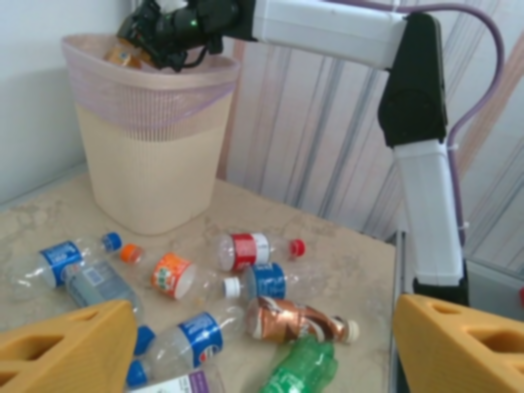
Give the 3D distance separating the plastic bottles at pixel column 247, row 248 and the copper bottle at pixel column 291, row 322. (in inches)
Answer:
5.5
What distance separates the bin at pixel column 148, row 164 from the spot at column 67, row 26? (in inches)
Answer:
16.5
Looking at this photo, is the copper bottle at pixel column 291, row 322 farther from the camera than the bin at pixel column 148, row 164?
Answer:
Nope
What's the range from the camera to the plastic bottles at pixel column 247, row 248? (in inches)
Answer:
20.6
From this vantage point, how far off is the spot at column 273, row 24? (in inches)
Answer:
15.0
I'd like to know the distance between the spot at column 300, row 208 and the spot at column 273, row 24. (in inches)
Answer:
20.7
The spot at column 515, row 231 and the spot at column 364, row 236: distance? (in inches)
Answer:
12.2
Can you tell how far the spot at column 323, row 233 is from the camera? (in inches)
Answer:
27.5
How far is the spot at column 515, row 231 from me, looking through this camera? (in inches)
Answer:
26.2
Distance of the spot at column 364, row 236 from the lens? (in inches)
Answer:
28.3
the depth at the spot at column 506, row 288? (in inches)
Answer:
25.8
